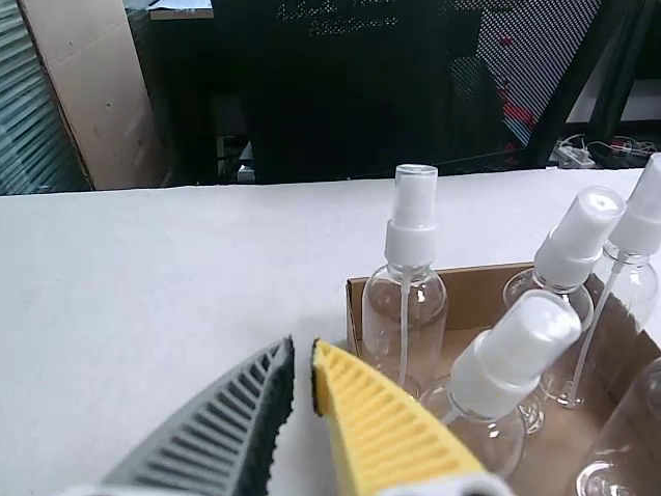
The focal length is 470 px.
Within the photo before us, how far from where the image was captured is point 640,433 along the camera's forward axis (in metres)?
0.187

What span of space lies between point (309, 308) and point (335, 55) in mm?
340

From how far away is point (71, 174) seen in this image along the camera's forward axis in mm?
1132

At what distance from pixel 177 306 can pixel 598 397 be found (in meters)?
0.298

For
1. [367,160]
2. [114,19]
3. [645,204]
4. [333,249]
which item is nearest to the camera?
[645,204]

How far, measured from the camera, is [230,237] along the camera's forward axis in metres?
0.442

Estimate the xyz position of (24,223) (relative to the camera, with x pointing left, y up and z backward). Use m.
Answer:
(0.306, 0.024, -0.470)

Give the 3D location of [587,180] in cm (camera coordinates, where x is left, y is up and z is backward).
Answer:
(-28.0, 7.4, -51.0)

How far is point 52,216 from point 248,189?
7.82 inches

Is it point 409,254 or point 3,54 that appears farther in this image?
point 3,54

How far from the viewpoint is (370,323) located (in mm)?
244

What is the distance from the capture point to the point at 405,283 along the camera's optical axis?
0.740ft

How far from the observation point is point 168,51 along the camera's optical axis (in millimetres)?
1609

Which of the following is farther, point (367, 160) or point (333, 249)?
point (367, 160)

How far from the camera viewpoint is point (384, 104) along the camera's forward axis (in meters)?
0.608

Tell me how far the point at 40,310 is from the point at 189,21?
1.559 meters

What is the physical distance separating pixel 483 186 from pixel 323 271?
0.222m

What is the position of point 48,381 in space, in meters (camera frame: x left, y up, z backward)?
(0.188, -0.089, -0.312)

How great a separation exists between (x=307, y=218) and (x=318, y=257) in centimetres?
6.6

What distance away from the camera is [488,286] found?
31.1 cm

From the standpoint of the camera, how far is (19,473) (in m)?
0.260

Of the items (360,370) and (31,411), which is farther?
(31,411)

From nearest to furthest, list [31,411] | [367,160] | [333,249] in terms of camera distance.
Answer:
[31,411], [333,249], [367,160]
